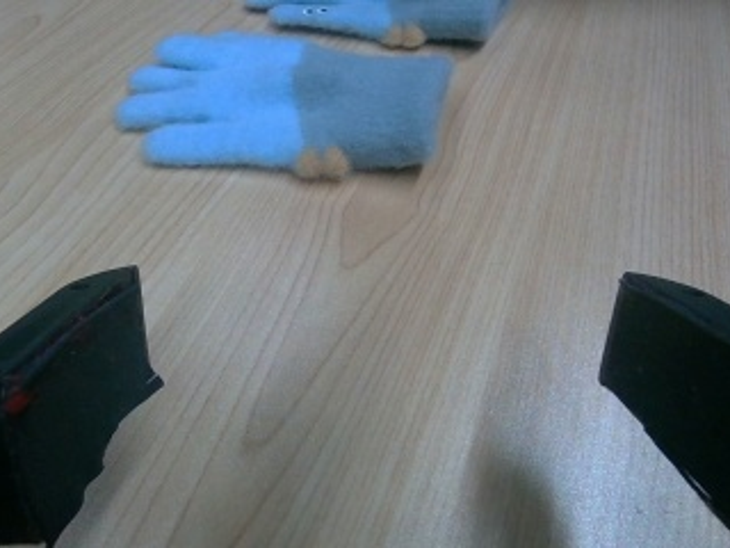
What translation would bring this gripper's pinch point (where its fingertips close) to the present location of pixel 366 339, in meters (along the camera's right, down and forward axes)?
(-0.001, 0.010, 0.019)

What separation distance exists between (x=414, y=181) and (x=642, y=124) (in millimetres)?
95

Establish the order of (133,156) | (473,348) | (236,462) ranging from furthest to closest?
(133,156) > (473,348) > (236,462)

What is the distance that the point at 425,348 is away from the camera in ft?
0.434

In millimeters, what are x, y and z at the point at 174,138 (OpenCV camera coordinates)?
(-70, -50, 177)

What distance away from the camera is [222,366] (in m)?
0.127

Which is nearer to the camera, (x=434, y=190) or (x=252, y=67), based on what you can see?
(x=434, y=190)

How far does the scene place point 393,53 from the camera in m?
0.228

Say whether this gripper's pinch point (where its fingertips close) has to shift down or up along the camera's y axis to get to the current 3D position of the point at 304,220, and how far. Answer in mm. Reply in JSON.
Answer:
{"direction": "up", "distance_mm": 25}

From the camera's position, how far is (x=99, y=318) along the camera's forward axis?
0.075 m

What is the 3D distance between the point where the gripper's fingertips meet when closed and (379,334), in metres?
0.022

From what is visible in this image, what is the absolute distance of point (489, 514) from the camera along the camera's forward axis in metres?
0.107

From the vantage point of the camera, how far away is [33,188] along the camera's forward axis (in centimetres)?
16.8

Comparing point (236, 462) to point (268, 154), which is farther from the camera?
point (268, 154)

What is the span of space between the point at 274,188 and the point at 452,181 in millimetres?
62

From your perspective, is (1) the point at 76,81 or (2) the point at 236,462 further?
(1) the point at 76,81

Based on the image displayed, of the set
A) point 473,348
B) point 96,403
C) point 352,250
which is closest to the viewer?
point 96,403

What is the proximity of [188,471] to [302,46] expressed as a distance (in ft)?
0.548

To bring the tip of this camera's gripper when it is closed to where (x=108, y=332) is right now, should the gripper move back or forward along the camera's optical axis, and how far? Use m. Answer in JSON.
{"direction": "back", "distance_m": 0.037}

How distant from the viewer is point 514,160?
0.181 meters

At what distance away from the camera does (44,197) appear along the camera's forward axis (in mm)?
165

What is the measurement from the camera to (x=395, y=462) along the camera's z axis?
113 mm

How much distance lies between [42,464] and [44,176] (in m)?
0.146

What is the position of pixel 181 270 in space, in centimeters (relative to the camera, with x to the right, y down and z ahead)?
(-5.6, -0.1, 14.7)

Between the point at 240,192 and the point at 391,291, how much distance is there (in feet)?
0.213

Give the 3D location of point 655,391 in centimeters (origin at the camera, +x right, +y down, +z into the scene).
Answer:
(4.2, 1.7, 7.5)

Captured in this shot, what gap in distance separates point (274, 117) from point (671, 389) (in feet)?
0.493
